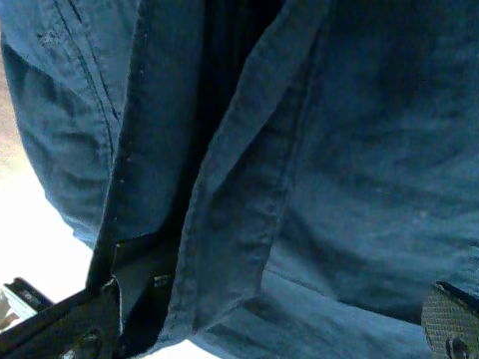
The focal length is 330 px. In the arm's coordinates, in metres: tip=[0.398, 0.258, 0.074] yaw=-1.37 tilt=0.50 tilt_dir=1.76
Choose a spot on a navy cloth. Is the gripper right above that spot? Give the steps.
Navy cloth: pixel (341, 143)
Spot straight below the gripper: (350, 193)
Gap right in the image: about -0.006 m
Gap up in the image: about 0.025 m
Image right, in the arm's axes = (cos(yaw), sin(yaw)) = (cos(-1.37), sin(-1.37)) = (0.199, -0.980)
Image up, in the arm's axes = (-sin(yaw), cos(yaw)) = (0.980, 0.199)
Move = gap right * image right + gap up * image up = -0.006 * (0.199, -0.980) + 0.025 * (0.980, 0.199) = (0.023, 0.011) m
Target = tip + move = (0.398, 0.258) + (0.023, 0.011) = (0.421, 0.269) m
Distance to move = sqrt(0.023^2 + 0.011^2) = 0.025 m
Lined up (within 0.02 m)? 0.025 >= 0.02, so no
